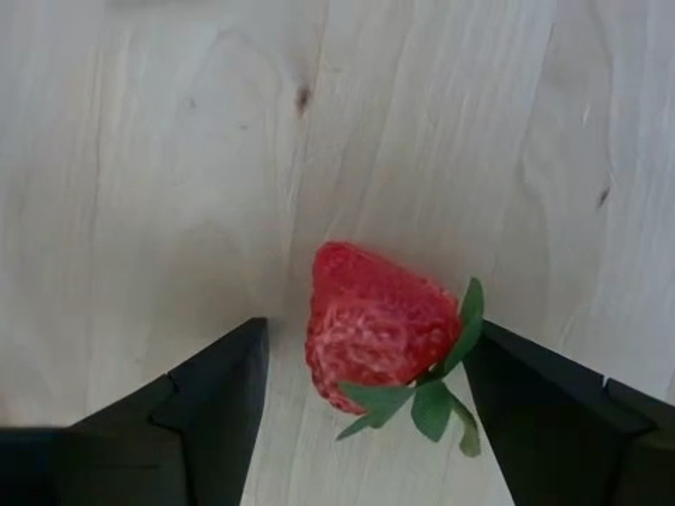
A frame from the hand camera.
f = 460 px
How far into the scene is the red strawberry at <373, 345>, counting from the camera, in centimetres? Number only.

8.3

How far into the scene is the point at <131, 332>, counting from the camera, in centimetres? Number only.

10.4

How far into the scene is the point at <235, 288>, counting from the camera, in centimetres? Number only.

10.3

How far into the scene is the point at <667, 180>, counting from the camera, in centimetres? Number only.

10.1

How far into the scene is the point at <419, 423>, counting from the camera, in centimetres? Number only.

10.0

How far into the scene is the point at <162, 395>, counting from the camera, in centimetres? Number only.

6.5

